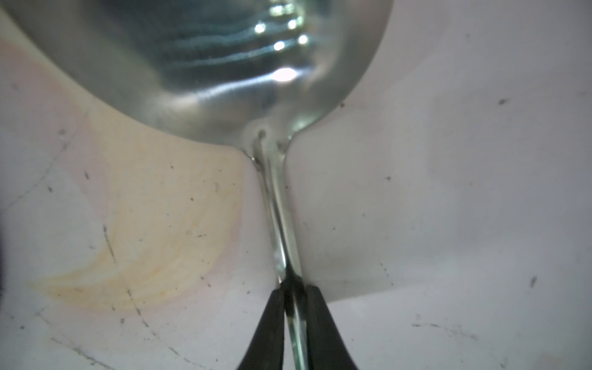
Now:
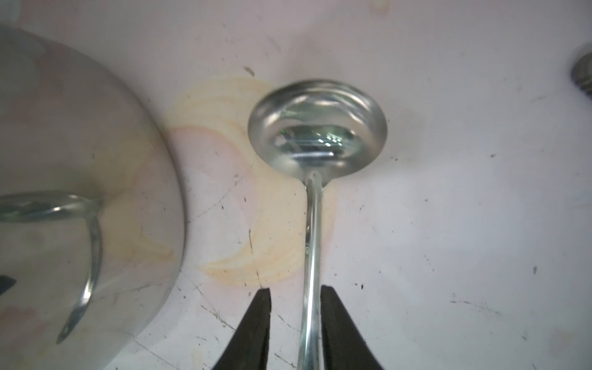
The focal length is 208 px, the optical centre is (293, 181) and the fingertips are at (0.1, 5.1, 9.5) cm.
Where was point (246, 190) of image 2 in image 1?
[86, 159]
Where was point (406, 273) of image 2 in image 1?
[353, 289]
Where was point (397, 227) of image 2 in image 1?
[343, 221]
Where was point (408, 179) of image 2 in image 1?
[362, 138]
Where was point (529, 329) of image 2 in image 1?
[511, 356]
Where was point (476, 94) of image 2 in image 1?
out of view
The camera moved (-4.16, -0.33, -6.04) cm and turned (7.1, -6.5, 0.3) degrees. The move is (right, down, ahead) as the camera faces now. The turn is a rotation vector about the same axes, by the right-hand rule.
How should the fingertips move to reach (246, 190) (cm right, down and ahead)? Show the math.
Same point in image 1: (86, 159)
Lens distortion: small
With the camera's turn undone = (86, 159) rotated by (-7.1, 6.5, -0.3) degrees = (129, 187)
Disparity in x = 129 - 246 = -117 px
Pixels from centre = 129 - 293 = -164 px
Depth = (focal length * move right - pixels from centre * move ahead) / disparity = (208 * (-4.16) - (-164) * (-6.04)) / (-117) = (-865.28 - 990.56) / (-117) = -1855.84 / (-117) = 15.9 cm
Right of the camera = (x - centre x) * depth / focal length = (246 - 293) * 15.9 / 208 = -3.6 cm
Down from the camera = (y - centre y) * depth / focal length = (190 - 181) * 15.9 / 208 = 0.7 cm
Offset = (right, down, depth) - fingertips = (-3.6, 0.7, 15.9) - (0.1, 5.1, 9.5) = (-3.7, -4.4, 6.4) cm
Between the fingers? no
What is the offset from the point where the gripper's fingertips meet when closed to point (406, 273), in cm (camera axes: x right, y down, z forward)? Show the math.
Same point in image 1: (353, 289)
Lens distortion: small
With the camera's turn undone = (353, 289) rotated by (-7.1, 6.5, -0.3) degrees = (386, 329)
Disparity in y = 329 - 273 = 56 px
Pixels from centre = 329 - 181 = 148 px
Depth = (focal length * move down - pixels from centre * move ahead) / disparity = (208 * (-0.33) - 148 * (-6.04)) / 56 = (-68.64 - (-893.92)) / 56 = 825.28 / 56 = 14.7 cm
Right of the camera ≈ 8.0 cm
Down from the camera ≈ 6.1 cm
Offset = (right, down, depth) - fingertips = (8.0, 6.1, 14.7) - (0.1, 5.1, 9.5) = (7.9, 1.0, 5.2) cm
Between the fingers? no
